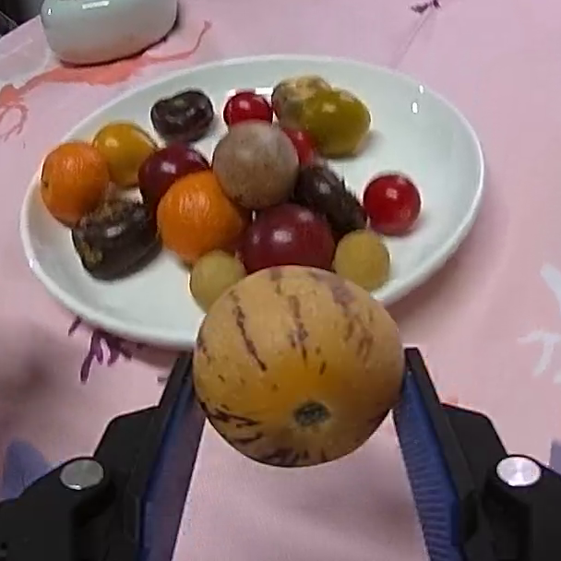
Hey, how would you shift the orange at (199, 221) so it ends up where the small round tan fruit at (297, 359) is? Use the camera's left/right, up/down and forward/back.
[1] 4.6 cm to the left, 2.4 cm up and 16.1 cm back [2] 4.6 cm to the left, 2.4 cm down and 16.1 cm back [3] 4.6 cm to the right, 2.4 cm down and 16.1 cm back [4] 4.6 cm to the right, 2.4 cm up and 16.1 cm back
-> 3
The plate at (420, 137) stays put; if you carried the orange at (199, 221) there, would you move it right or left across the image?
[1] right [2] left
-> 1
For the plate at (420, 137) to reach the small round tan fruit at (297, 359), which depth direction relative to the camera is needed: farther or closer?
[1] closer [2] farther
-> 1
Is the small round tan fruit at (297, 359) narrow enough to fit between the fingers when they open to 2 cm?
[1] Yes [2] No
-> 2
